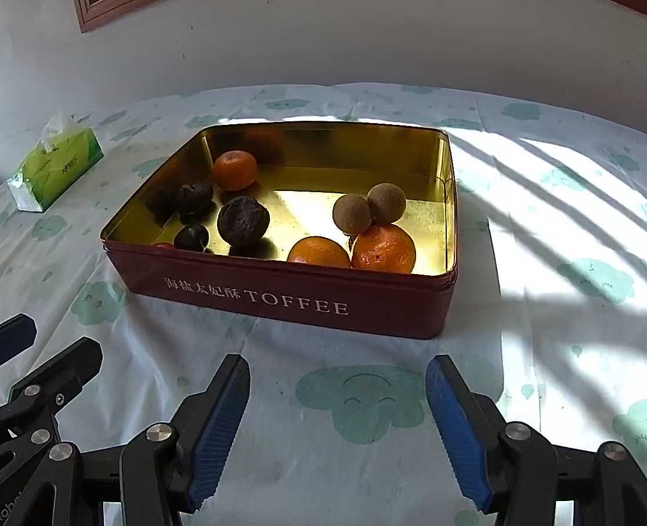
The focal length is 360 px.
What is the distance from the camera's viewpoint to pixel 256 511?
0.135 meters

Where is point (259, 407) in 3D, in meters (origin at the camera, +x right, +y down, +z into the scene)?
(-0.034, 0.076, 0.176)

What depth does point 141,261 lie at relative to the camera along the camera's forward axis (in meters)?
0.214

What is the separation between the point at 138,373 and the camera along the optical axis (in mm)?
194

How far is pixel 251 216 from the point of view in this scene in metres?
0.252

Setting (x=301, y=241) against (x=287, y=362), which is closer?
(x=287, y=362)

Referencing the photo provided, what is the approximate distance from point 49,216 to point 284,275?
374 millimetres

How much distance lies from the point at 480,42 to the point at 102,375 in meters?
0.701

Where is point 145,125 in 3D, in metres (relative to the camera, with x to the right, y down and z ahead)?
(-0.299, -0.230, 0.512)

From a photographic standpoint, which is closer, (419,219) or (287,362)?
(287,362)

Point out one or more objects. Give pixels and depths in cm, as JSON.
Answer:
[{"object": "green tissue pack", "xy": [55, 169], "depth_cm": 36.5}, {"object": "red toffee tin", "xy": [293, 302], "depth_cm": 19.9}]

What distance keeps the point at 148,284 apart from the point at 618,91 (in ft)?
2.631

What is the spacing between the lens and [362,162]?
321mm

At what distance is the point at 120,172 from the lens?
0.397m

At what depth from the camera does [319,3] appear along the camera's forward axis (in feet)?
1.756

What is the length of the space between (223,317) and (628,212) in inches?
15.02

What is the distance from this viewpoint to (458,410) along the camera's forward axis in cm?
8.3

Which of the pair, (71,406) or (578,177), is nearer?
(71,406)
